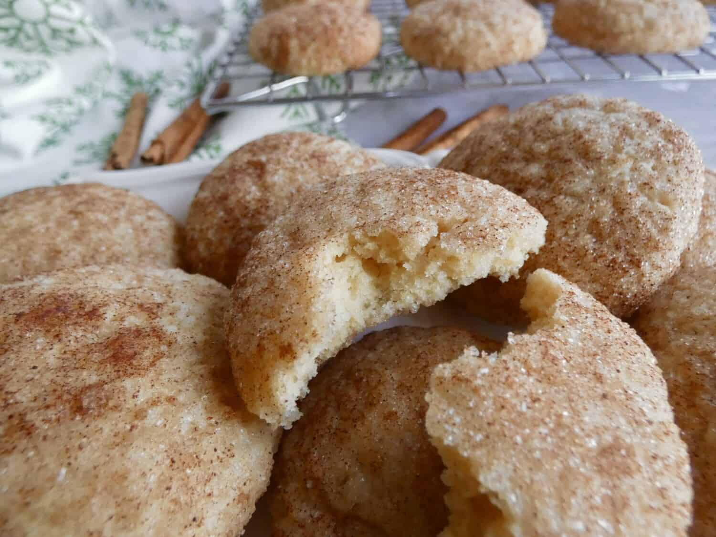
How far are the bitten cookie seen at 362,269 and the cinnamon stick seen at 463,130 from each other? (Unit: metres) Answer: 0.146 m.
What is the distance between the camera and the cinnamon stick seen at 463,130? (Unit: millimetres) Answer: 295 mm.
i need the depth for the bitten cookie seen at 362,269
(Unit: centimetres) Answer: 16.7 cm.
